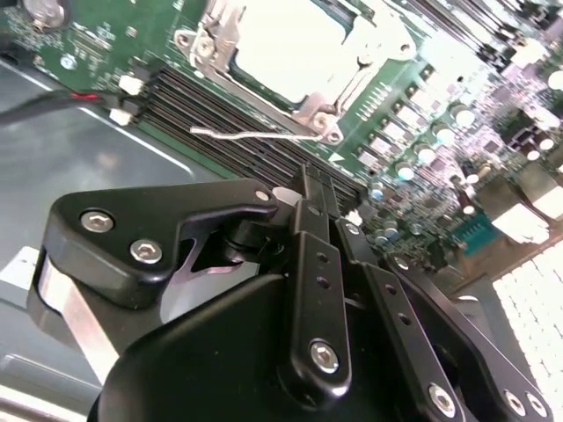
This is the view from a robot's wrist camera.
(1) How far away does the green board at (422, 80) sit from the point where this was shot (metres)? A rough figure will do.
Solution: The range from the camera to the green board at (422, 80) is 0.17m.
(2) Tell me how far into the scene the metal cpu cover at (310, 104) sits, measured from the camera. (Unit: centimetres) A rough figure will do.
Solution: The metal cpu cover at (310, 104) has a depth from the camera of 18cm.
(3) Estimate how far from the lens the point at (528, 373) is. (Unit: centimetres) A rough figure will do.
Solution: The point at (528, 373) appears at a camera distance of 16cm.
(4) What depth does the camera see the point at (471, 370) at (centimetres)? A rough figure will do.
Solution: In camera coordinates, the point at (471, 370) has a depth of 9cm.
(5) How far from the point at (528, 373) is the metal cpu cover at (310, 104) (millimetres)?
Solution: The distance separating the metal cpu cover at (310, 104) and the point at (528, 373) is roughly 162mm.
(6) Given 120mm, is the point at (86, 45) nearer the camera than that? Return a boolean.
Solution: False
